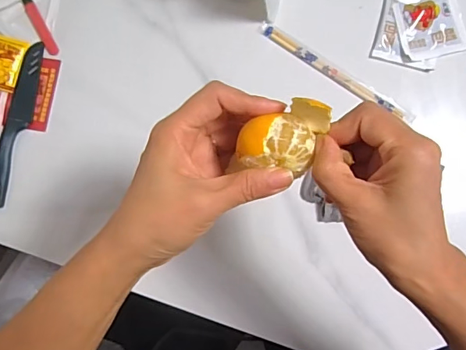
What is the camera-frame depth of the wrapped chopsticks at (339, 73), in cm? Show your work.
Edges: (262, 28), (411, 122)
Physical size parallel to the image plane ≈ 21.5 cm
Apparent size = sqrt((411 - 262)^2 + (122 - 28)^2) = 176 px
Focal length ≈ 440 px
Depth = focal length * physical size / apparent size = 440 * 21.5 / 176 = 53.8 cm
